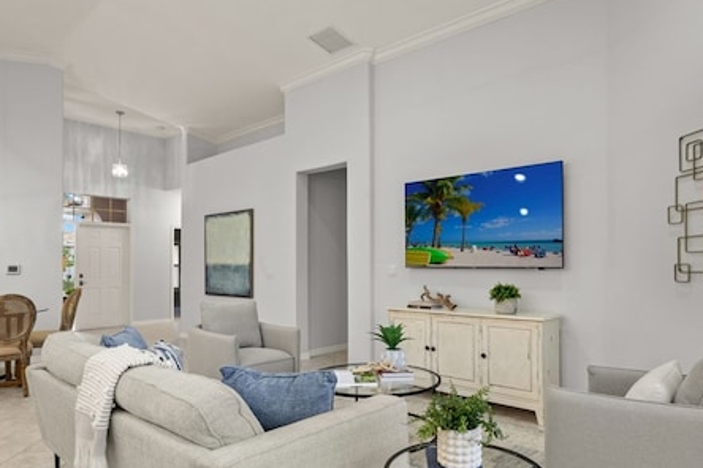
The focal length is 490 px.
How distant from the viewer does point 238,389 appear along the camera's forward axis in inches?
70.6

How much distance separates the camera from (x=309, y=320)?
651cm

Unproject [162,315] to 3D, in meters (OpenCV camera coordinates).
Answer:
(-3.70, 1.62, 9.74)

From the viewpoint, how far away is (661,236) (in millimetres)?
3172

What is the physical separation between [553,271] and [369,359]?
2.19m

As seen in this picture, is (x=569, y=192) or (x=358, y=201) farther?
(x=358, y=201)

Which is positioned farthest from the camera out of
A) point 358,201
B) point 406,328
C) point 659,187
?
point 358,201

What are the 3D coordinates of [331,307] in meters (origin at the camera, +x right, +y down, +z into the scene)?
(-0.27, 1.04, 6.83)

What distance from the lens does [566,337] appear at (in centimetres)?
388

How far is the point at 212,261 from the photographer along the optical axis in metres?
7.78

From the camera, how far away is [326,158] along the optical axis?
19.3 ft

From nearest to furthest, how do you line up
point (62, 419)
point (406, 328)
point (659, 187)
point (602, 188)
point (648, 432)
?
point (648, 432) → point (62, 419) → point (659, 187) → point (602, 188) → point (406, 328)

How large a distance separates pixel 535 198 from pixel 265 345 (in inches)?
107

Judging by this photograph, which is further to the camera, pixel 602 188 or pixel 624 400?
pixel 602 188

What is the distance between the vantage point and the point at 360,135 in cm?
553

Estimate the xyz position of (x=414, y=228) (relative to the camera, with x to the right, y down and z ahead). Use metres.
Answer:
(0.63, -0.05, 4.97)

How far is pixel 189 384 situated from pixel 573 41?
3.91 m

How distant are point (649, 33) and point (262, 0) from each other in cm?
323

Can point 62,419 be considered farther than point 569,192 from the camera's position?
No

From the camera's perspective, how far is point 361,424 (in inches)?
69.6

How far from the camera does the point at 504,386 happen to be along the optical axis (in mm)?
3762

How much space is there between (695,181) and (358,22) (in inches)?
132

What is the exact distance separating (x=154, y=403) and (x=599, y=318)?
3.27 meters
